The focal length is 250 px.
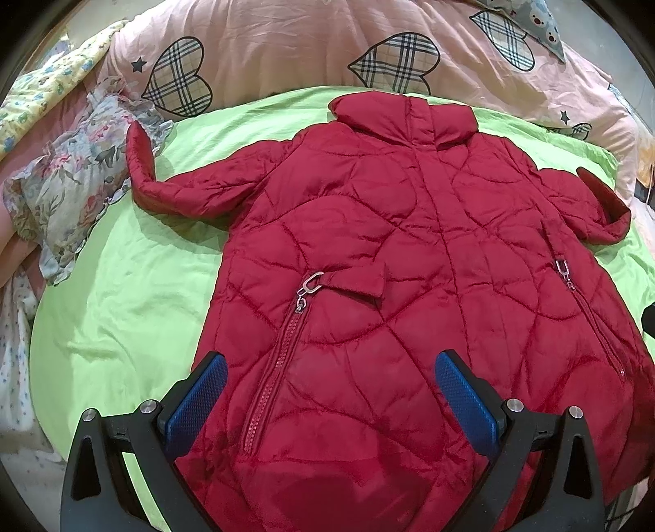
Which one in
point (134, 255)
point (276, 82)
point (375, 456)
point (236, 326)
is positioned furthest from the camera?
point (276, 82)

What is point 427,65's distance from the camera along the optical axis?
1.354 ft

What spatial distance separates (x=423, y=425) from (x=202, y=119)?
73.2cm

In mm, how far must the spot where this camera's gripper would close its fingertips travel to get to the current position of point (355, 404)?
108

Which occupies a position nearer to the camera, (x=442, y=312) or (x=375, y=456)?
(x=375, y=456)

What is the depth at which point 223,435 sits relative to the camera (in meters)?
0.17

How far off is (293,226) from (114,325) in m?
0.31

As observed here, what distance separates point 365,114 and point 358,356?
406 mm

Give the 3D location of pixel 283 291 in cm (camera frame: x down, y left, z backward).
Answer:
(2.0, 4.5, -25.7)

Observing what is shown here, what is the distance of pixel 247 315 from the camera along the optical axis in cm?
23.8

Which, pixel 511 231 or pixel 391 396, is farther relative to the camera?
pixel 511 231

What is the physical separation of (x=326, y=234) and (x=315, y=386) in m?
0.16

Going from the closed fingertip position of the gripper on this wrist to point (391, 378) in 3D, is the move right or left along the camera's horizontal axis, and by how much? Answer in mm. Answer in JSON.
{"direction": "right", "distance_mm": 58}

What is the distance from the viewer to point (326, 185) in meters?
0.32

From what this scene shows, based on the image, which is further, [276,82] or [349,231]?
[276,82]

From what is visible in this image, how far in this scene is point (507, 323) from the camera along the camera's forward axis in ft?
0.73

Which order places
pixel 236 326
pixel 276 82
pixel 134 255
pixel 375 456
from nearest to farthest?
pixel 375 456, pixel 236 326, pixel 134 255, pixel 276 82

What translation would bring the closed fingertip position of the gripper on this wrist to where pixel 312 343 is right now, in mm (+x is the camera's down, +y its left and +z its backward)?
(31, 13, -101)

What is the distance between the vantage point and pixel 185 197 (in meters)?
0.29

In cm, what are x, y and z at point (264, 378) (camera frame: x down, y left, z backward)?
(9.4, 5.5, -20.7)

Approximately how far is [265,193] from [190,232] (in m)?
0.15

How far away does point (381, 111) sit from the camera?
0.40 m

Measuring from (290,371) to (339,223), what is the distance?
170mm

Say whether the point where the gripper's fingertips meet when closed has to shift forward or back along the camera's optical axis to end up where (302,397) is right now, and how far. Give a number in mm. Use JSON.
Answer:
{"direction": "forward", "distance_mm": 71}

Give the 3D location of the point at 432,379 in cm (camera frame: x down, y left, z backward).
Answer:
(9.9, -9.8, -20.6)

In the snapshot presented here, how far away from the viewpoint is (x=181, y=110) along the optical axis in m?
0.50

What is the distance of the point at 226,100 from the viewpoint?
0.50 m
